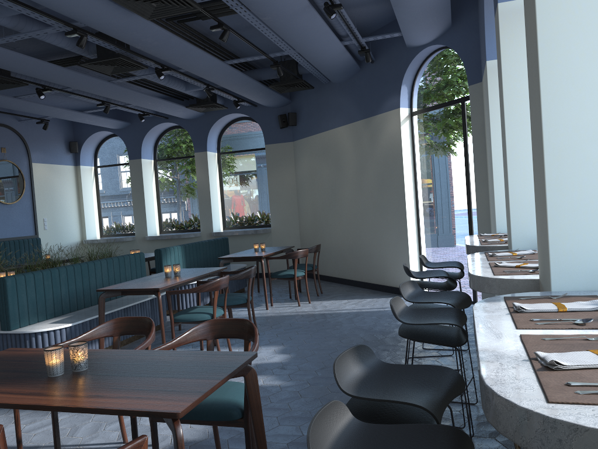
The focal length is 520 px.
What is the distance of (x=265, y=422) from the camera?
3.42 m

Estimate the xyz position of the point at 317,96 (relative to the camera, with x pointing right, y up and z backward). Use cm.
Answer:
(33, 229, -926)

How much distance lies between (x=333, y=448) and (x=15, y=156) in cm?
1065

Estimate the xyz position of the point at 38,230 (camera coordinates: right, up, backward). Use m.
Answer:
(-5.34, -0.11, -10.64)

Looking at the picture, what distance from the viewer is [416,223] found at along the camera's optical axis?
7.44 meters

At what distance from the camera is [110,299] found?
20.2ft

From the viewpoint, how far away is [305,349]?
509 cm

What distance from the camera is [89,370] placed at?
227 cm

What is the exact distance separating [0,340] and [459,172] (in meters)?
5.49

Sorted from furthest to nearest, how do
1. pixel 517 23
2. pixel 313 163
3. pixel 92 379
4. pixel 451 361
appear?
pixel 313 163 → pixel 451 361 → pixel 517 23 → pixel 92 379

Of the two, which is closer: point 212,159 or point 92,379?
point 92,379

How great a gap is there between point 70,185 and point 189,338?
9.88 m

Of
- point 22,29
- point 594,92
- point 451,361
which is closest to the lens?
point 594,92

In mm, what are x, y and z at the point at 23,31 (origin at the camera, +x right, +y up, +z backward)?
(-3096, 2159, -5812)

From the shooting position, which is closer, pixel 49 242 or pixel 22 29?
pixel 22 29

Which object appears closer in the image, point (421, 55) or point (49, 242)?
point (421, 55)

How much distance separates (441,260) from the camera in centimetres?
710

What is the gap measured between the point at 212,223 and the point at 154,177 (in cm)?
199

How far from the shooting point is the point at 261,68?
8737 millimetres

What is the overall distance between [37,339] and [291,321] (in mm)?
2802

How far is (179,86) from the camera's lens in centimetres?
894

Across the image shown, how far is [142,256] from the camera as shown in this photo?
6805 millimetres

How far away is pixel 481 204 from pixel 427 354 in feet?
7.49
